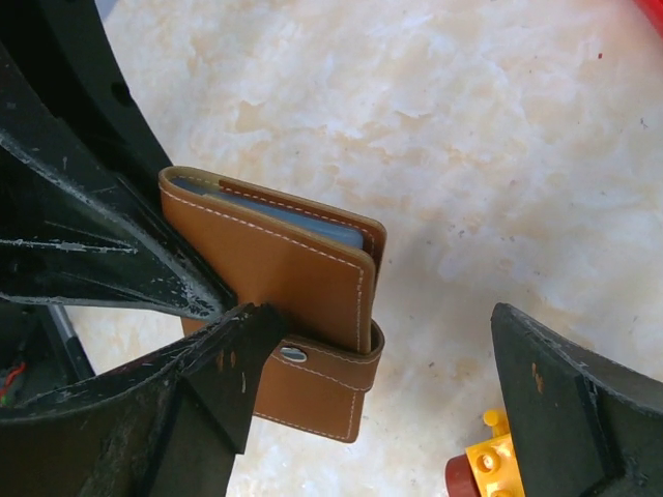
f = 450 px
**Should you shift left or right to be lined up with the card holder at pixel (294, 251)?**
Looks like left.

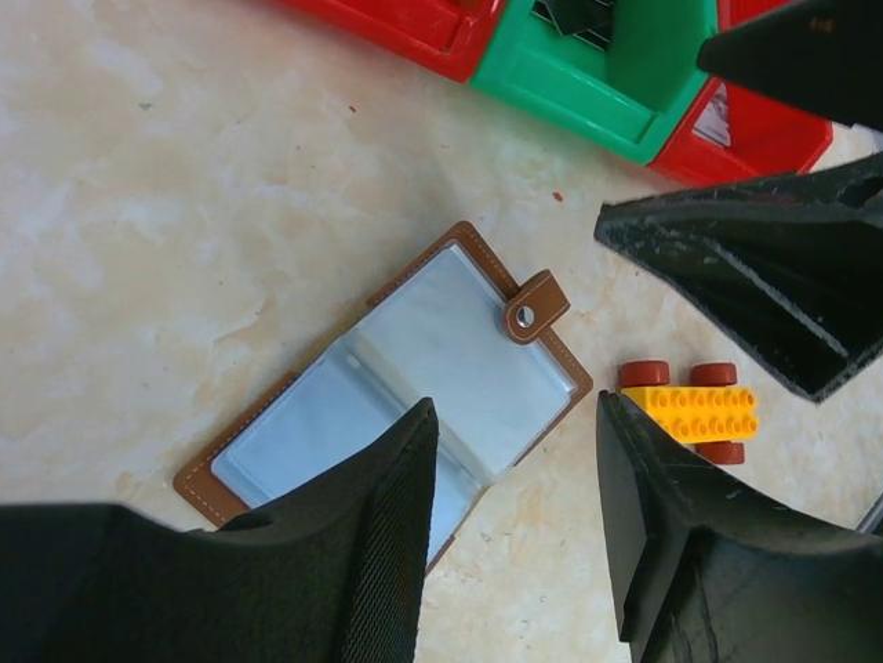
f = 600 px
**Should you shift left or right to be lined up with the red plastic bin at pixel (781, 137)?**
Looks like right.

